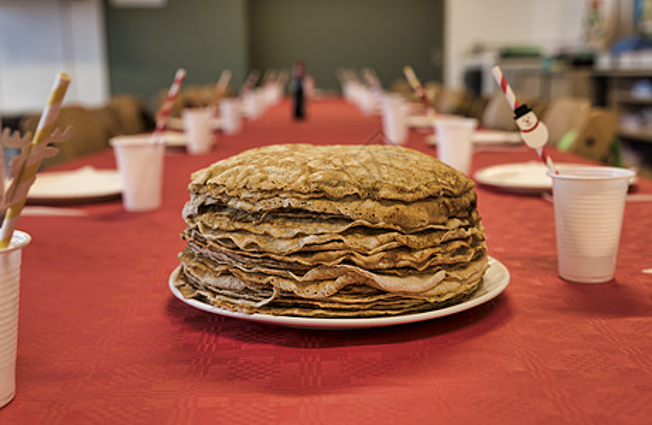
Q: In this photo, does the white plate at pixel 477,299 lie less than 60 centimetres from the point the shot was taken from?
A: No
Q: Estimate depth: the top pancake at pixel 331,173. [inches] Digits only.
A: 31.5
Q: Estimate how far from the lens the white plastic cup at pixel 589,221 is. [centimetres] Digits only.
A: 89.5
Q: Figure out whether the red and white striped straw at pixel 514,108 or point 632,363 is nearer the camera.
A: point 632,363
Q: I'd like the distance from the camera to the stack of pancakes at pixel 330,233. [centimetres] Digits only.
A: 77.7
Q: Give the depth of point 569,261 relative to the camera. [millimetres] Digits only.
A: 920
